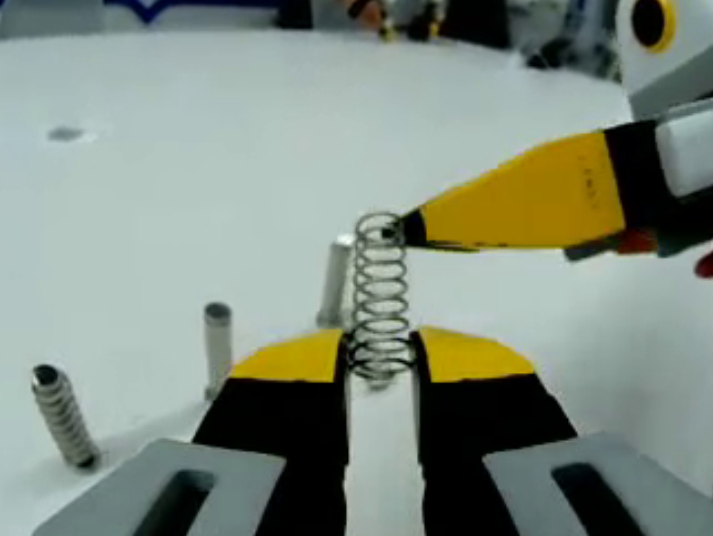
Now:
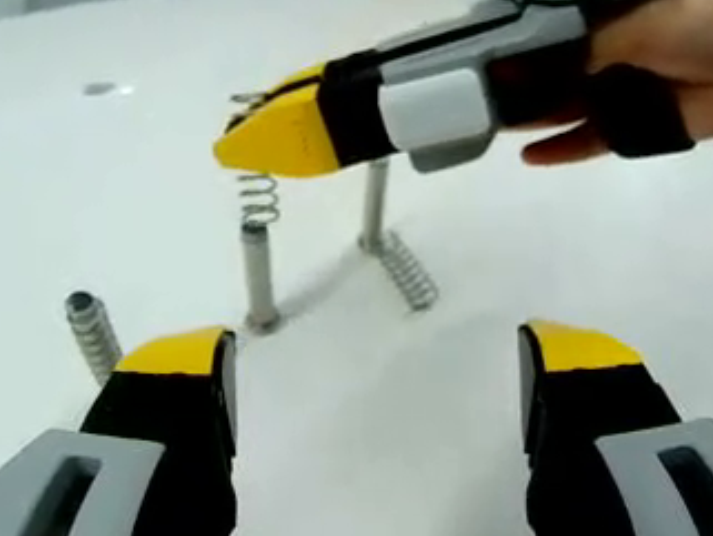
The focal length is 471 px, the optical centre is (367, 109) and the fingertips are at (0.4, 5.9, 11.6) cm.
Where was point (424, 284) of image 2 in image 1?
[380, 366]
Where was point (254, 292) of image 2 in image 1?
[214, 369]
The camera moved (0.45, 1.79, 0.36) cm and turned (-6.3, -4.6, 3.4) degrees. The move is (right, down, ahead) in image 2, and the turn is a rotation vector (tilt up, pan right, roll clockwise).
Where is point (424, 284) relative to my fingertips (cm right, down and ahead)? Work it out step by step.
Same point in image 1: (380, 366)
Lens distortion: too large to triangulate
Estimated depth ~ 22.8 cm
Right of the camera ~ 2.9 cm
Down from the camera ~ 8.9 cm
Offset = (right, down, depth) - fingertips = (2.9, 8.9, 22.8) - (0.4, 5.9, 11.6) = (2.5, 3.0, 11.2) cm
Would closing now pinch that exact spot? no
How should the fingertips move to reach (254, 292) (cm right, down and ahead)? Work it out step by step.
Same point in image 1: (214, 369)
Lens distortion: too large to triangulate
Estimated depth ~ 19.1 cm
Right of the camera ~ -5.0 cm
Down from the camera ~ 8.0 cm
Offset = (right, down, depth) - fingertips = (-5.0, 8.0, 19.1) - (0.4, 5.9, 11.6) = (-5.4, 2.1, 7.5) cm
Would closing now pinch that exact spot? no
